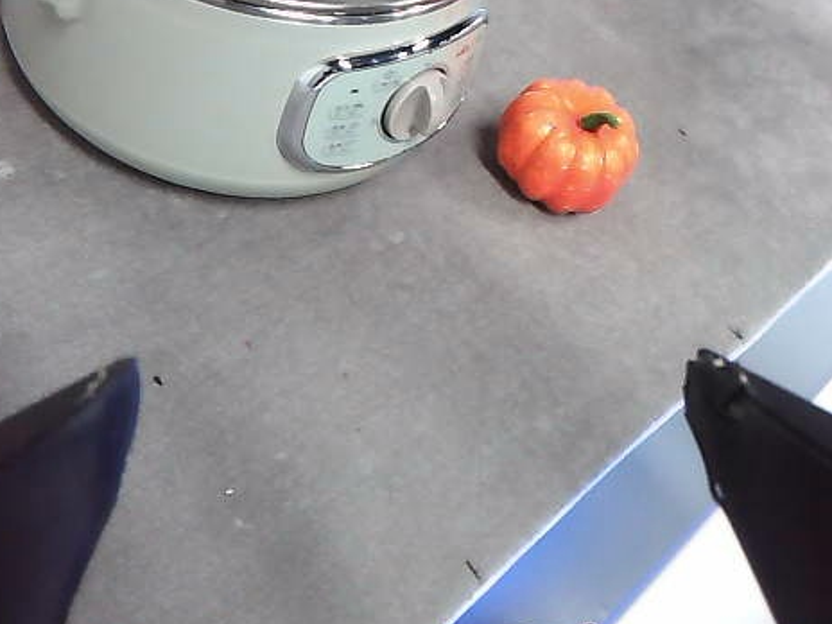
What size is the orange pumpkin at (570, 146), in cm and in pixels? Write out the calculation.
Real span ~ 8.1 cm
Endpoints: (519, 95), (616, 193)
Apparent span = sqrt((616 - 519)**2 + (193 - 95)**2) = 138 px
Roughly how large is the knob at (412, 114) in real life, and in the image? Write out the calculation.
Real span ~ 3.9 cm
Endpoints: (390, 137), (447, 80)
Apparent span = sqrt((447 - 390)**2 + (137 - 80)**2) = 81 px
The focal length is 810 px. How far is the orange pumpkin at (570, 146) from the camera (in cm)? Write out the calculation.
Depth = focal length * real span / apparent span = 810 * 8.1 / 138 = 47.5 cm
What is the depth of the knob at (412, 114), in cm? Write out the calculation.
Depth = focal length * real span / apparent span = 810 * 3.9 / 81 = 39.0 cm
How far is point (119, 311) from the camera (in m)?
0.38
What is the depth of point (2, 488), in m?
0.09
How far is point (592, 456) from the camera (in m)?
0.40
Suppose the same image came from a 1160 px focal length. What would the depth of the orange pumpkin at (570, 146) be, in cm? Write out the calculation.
Depth = focal length * real span / apparent span = 1160 * 8.1 / 138 = 68.1 cm
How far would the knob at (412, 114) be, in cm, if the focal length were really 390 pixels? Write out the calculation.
Depth = focal length * real span / apparent span = 390 * 3.9 / 81 = 18.8 cm
